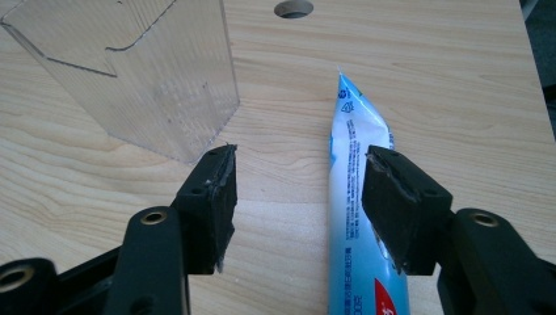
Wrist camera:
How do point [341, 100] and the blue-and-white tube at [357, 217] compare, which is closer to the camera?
the blue-and-white tube at [357, 217]

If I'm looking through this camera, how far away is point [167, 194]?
8.3in

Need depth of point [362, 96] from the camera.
7.4in

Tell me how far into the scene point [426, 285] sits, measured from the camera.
6.3in

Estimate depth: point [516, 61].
10.3in

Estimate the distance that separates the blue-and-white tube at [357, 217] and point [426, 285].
2.4in

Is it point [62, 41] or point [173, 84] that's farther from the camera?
point [62, 41]

